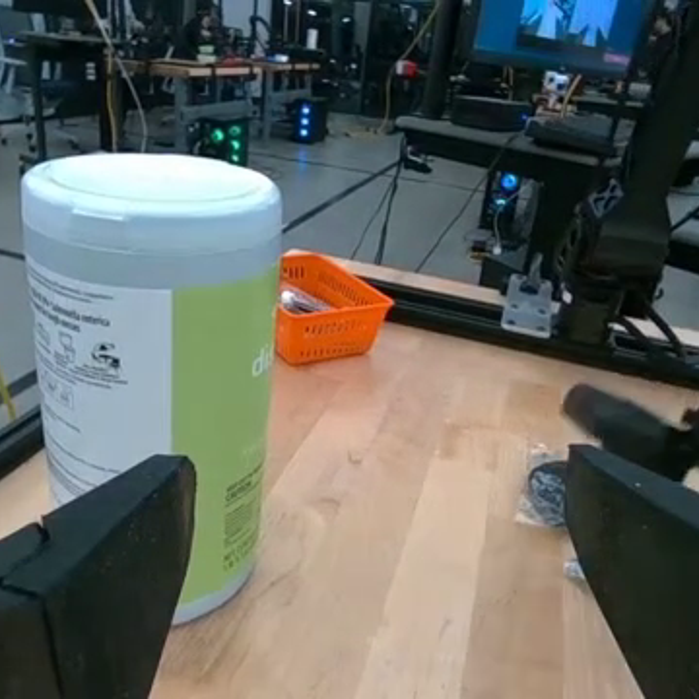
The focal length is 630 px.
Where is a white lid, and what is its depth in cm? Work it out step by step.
Position in the image: (127, 202)
Edges: (22, 203), (280, 203)
Apparent span = 280 - 22 = 258 px
Physical span ~ 9.9 cm
Distance = focal length * physical span / apparent span = 630 * 9.9 / 258 = 24.2 cm
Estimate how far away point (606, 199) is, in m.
0.585
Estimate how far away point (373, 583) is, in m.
0.358
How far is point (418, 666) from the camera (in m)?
0.311
